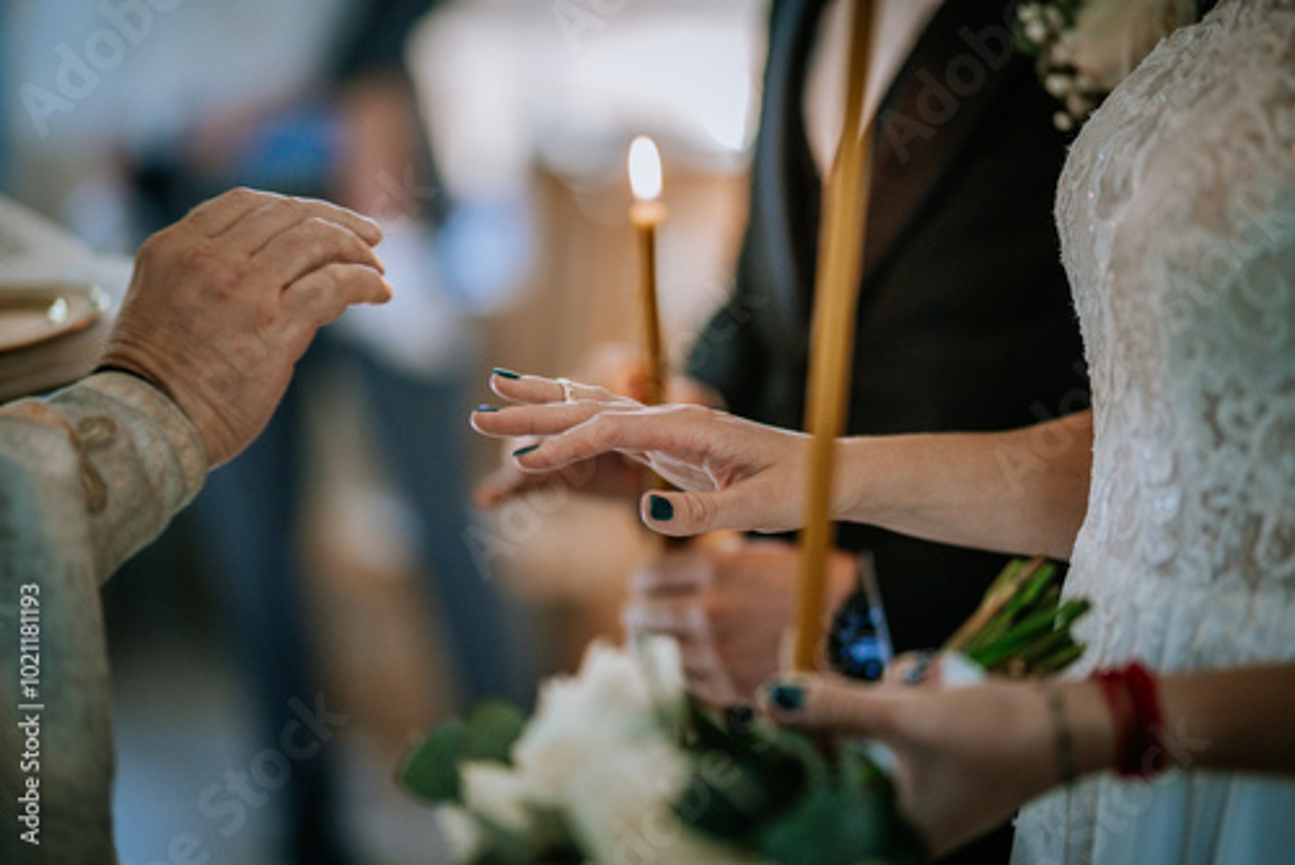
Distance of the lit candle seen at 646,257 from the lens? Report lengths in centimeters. About 93.5 centimeters
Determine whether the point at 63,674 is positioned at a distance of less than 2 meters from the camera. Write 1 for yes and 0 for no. 1
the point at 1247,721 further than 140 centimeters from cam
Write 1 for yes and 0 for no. 0
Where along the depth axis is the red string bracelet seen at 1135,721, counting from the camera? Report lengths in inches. About 29.8 inches
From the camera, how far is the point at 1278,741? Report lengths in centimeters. About 79.0 centimeters
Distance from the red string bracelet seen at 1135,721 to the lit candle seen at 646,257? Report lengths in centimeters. About 38.1 centimeters
